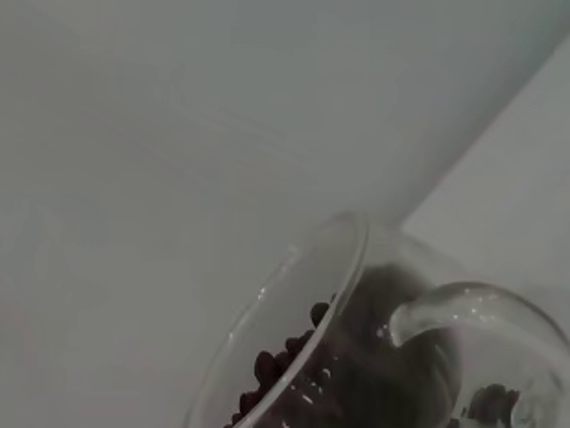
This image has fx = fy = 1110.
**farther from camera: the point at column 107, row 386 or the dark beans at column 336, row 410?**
The point at column 107, row 386.

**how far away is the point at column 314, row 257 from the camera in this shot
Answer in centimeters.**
Around 35.1 centimeters.

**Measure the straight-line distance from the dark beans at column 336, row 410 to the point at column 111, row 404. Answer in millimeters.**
Around 309 millimeters.

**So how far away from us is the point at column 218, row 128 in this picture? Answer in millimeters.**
Around 527 millimeters.

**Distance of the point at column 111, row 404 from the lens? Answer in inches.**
Around 22.7 inches.

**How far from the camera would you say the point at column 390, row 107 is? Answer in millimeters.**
Around 526 millimeters.

